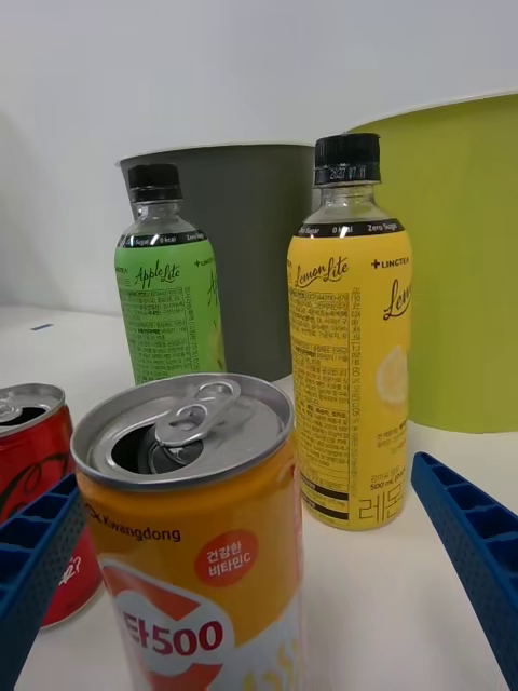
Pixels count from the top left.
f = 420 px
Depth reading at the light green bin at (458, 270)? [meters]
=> 0.288 meters
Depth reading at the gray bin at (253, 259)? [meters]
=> 0.392 meters
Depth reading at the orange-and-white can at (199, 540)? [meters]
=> 0.081 meters
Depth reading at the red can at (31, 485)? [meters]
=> 0.175 meters
